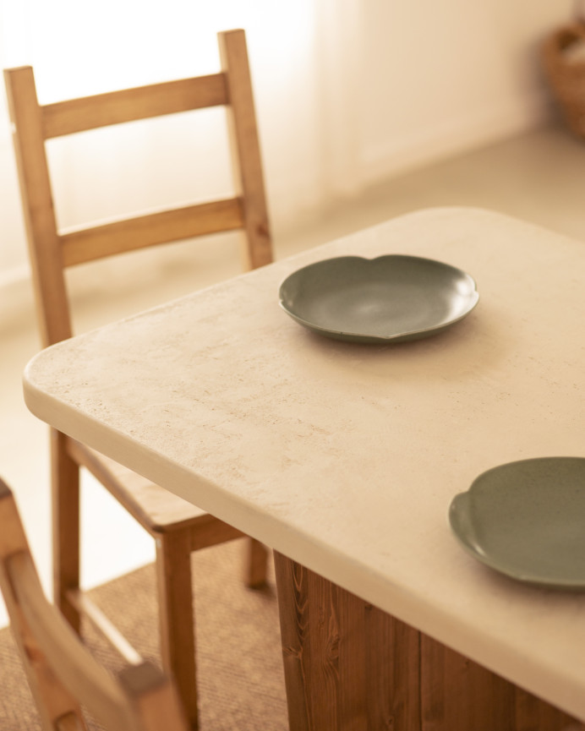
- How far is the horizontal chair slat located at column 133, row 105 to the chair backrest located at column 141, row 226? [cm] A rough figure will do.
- 21 centimeters
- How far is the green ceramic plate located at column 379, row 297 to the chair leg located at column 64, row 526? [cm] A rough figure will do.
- 74 centimeters
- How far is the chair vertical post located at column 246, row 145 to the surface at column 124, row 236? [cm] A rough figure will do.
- 26 centimeters
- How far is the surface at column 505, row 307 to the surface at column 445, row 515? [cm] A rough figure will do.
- 48 centimeters
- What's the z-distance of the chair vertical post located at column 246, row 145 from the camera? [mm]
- 2655 millimeters
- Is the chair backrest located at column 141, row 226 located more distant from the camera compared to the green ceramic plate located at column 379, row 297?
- yes
